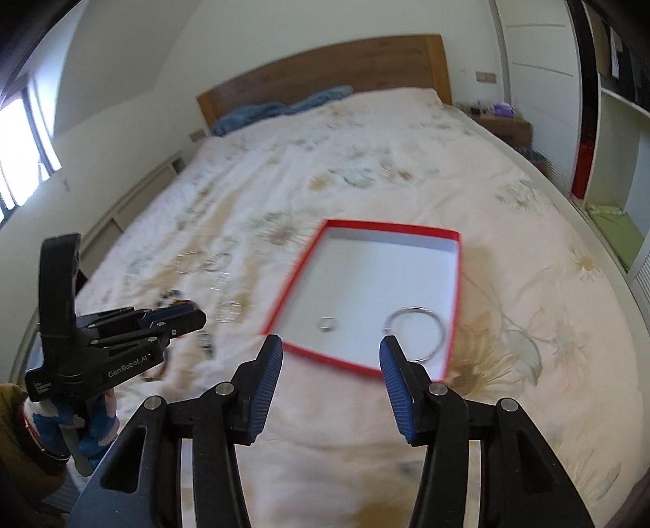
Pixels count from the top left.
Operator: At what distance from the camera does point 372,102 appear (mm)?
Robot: 1089 mm
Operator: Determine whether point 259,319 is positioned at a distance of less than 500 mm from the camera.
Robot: yes
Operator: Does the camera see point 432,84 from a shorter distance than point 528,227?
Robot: no
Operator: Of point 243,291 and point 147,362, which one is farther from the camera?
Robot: point 243,291
